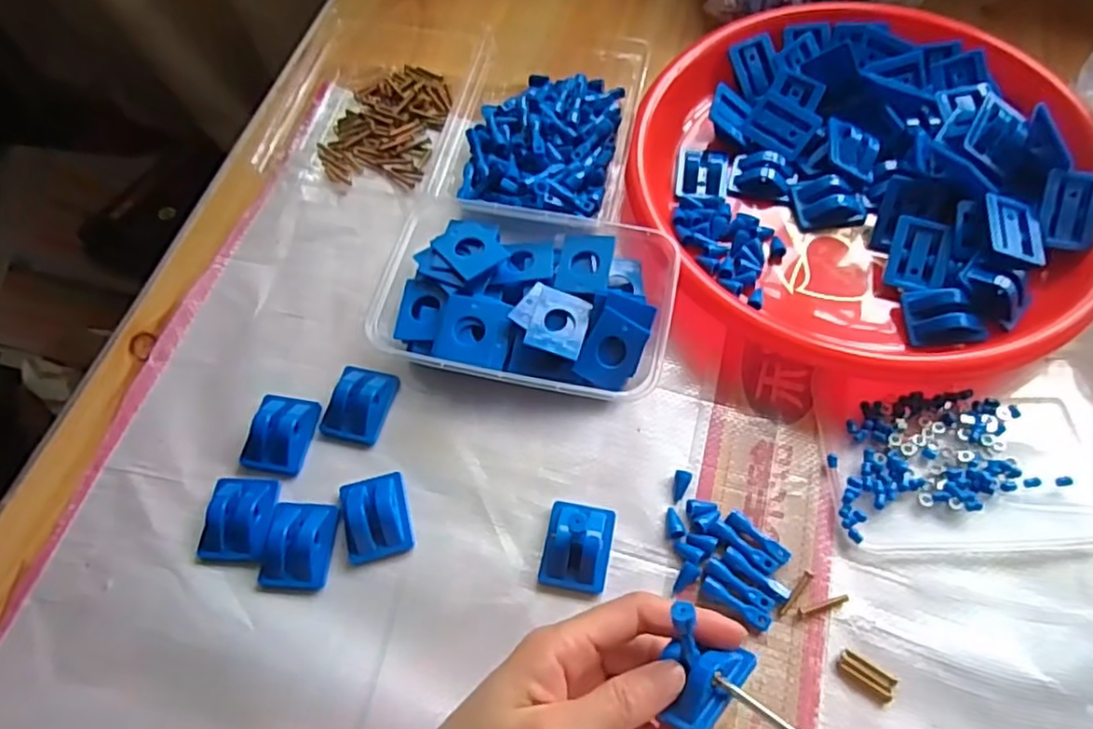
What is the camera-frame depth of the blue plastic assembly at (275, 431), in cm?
37.6
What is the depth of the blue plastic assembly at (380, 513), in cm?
36.0
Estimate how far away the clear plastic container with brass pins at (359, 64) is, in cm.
48.8
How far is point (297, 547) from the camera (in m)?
0.346
